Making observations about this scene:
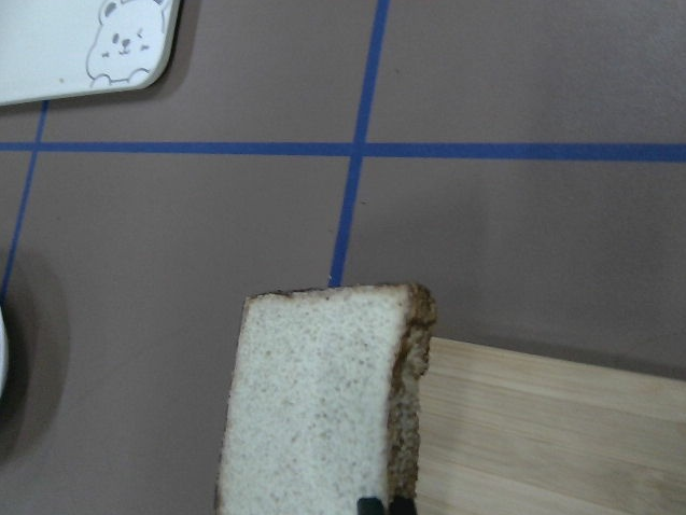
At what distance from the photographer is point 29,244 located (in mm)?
522

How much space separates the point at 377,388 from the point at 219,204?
0.298 m

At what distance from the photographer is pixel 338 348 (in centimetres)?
15.6

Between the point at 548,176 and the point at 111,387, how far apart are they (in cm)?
38.7

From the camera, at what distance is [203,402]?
1.268ft

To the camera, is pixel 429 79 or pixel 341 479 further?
pixel 429 79

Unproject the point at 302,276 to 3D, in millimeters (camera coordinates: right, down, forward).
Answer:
(-30, 14, 363)

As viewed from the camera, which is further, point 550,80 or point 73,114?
point 73,114

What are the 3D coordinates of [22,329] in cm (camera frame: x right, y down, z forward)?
(-32.5, 7.3, 50.4)

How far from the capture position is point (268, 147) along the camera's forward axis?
39.6 centimetres

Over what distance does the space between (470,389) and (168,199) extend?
0.302m

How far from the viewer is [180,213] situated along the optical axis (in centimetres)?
42.8

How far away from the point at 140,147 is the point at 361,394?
39.9cm

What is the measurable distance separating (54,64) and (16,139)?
97 mm

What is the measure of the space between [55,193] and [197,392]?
28.1cm

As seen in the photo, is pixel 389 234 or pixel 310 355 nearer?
pixel 310 355

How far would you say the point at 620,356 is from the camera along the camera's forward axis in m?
0.264

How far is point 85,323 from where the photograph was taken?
1.516 feet

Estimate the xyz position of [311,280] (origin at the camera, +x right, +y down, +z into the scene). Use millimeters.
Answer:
(-23, 17, 359)

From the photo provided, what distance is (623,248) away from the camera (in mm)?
273

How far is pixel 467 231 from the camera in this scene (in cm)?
31.3

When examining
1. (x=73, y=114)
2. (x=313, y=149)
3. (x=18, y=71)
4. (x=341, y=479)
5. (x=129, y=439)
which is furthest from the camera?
(x=18, y=71)

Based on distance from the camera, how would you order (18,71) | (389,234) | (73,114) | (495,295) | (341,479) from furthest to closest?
(18,71), (73,114), (389,234), (495,295), (341,479)
